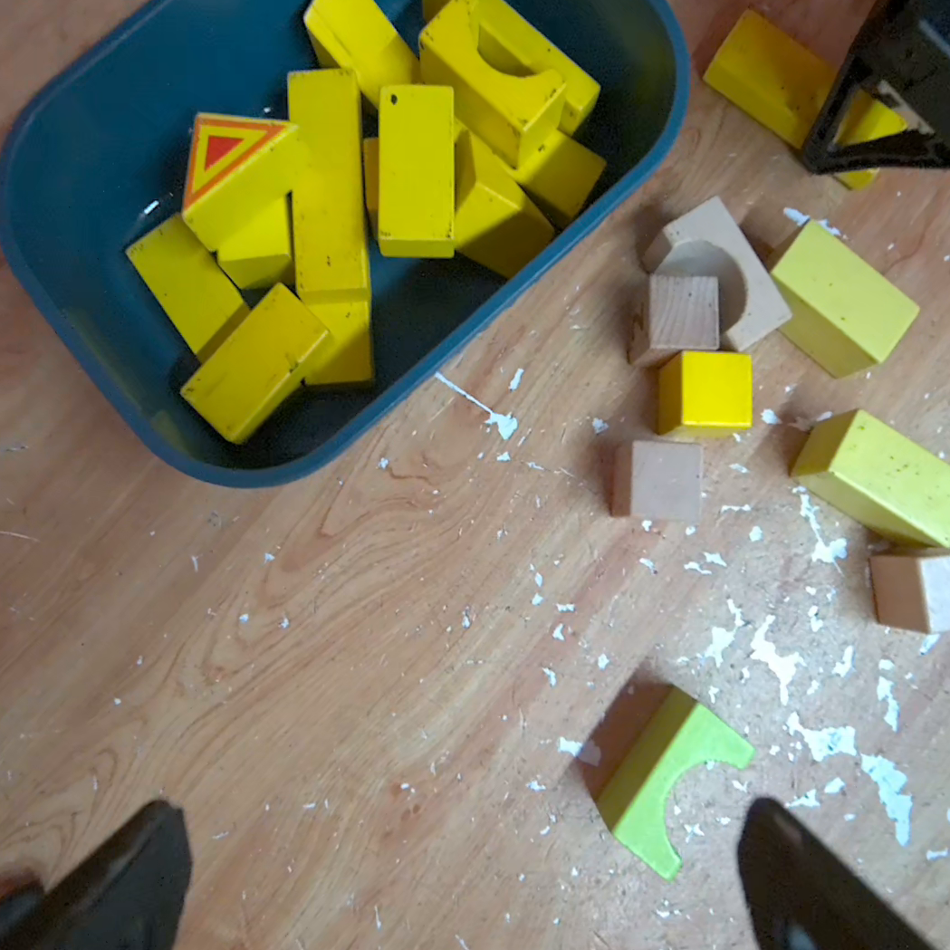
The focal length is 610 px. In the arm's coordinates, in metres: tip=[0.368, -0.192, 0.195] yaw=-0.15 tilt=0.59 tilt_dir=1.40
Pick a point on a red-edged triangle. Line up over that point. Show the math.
Red-edged triangle: pixel (227, 138)
Spot straight below the gripper: (452, 659)
Gap right in the image ≈ -0.084 m
Gap up in the image ≈ 0.187 m
Image right, in the arm's axes = (cos(yaw), sin(yaw)) = (cos(-0.15), sin(-0.15)) = (0.989, -0.149)
Image up, in the arm's axes = (-sin(yaw), cos(yaw)) = (0.149, 0.989)
Move = gap right * image right + gap up * image up = -0.084 * (0.989, -0.149) + 0.187 * (0.149, 0.989) = (-0.055, 0.197) m
Goal = tip + move = (0.368, -0.192) + (-0.055, 0.197) = (0.313, 0.005) m
Length of the move = sqrt((-0.055)^2 + 0.197^2) = 0.205 m
Already lined up (within 0.02 m)? 0.205 >= 0.02, so no
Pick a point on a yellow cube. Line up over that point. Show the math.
Yellow cube: pixel (705, 379)
Spot straight below the gripper: (452, 659)
Gap right in the image ≈ 0.105 m
Gap up in the image ≈ 0.110 m
Image right, in the arm's axes = (cos(yaw), sin(yaw)) = (cos(-0.15), sin(-0.15)) = (0.989, -0.149)
Image up, in the arm's axes = (-sin(yaw), cos(yaw)) = (0.149, 0.989)
Move = gap right * image right + gap up * image up = 0.105 * (0.989, -0.149) + 0.110 * (0.149, 0.989) = (0.120, 0.093) m
Goal = tip + move = (0.368, -0.192) + (0.120, 0.093) = (0.488, -0.099) m
Length of the move = sqrt(0.120^2 + 0.093^2) = 0.152 m
Already lined up (within 0.02 m)? 0.152 >= 0.02, so no
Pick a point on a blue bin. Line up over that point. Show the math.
Blue bin: pixel (89, 172)
Spot straight below the gripper: (452, 659)
Gap right in the image ≈ -0.146 m
Gap up in the image ≈ 0.186 m
Image right, in the arm's axes = (cos(yaw), sin(yaw)) = (cos(-0.15), sin(-0.15)) = (0.989, -0.149)
Image up, in the arm's axes = (-sin(yaw), cos(yaw)) = (0.149, 0.989)
Move = gap right * image right + gap up * image up = -0.146 * (0.989, -0.149) + 0.186 * (0.149, 0.989) = (-0.117, 0.206) m
Goal = tip + move = (0.368, -0.192) + (-0.117, 0.206) = (0.251, 0.014) m
Length of the move = sqrt((-0.117)^2 + 0.206^2) = 0.237 m
Already lined up (within 0.02 m)? 0.237 >= 0.02, so no
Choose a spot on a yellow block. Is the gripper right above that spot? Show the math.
Yellow block: pixel (861, 466)
Spot straight below the gripper: (452, 659)
Gap right in the image ≈ 0.168 m
Gap up in the image ≈ 0.076 m
Image right, in the arm's axes = (cos(yaw), sin(yaw)) = (cos(-0.15), sin(-0.15)) = (0.989, -0.149)
Image up, in the arm's axes = (-sin(yaw), cos(yaw)) = (0.149, 0.989)
Move = gap right * image right + gap up * image up = 0.168 * (0.989, -0.149) + 0.076 * (0.149, 0.989) = (0.177, 0.050) m
Goal = tip + move = (0.368, -0.192) + (0.177, 0.050) = (0.545, -0.142) m
Length of the move = sqrt(0.177^2 + 0.050^2) = 0.184 m
Lined up (within 0.02 m)? 0.184 >= 0.02, so no
